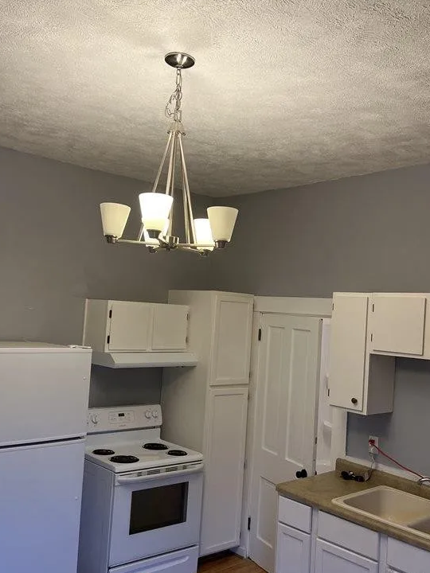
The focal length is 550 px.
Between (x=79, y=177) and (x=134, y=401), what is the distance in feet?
5.53

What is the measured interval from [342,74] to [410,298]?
1.32 m

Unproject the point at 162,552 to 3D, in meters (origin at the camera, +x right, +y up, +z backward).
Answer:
(-0.34, -1.72, -3.53)

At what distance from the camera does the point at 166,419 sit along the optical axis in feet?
13.9

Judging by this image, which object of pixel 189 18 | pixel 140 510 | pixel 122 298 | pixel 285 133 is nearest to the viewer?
pixel 189 18

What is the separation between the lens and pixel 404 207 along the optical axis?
3371mm

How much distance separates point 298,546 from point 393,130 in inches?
90.3

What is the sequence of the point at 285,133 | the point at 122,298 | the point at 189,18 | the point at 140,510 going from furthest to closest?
1. the point at 122,298
2. the point at 140,510
3. the point at 285,133
4. the point at 189,18

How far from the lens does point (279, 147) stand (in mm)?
3176

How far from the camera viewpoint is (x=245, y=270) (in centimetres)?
440

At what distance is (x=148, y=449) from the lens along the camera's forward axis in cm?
389

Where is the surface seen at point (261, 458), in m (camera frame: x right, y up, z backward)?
(0.35, -1.28, -4.05)

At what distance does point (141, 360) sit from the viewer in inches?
148

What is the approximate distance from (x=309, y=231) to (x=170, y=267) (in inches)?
45.4

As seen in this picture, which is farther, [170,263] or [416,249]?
[170,263]

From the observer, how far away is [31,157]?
3.64 meters

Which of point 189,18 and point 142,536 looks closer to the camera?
point 189,18

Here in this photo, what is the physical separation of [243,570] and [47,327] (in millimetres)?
2220

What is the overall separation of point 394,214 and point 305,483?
1731mm

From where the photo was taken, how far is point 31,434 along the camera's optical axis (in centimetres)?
293

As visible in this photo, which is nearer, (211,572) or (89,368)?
(89,368)

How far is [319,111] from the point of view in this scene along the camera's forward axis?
8.47 ft

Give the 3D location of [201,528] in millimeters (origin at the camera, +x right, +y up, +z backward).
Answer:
(-94, -1722, -3885)
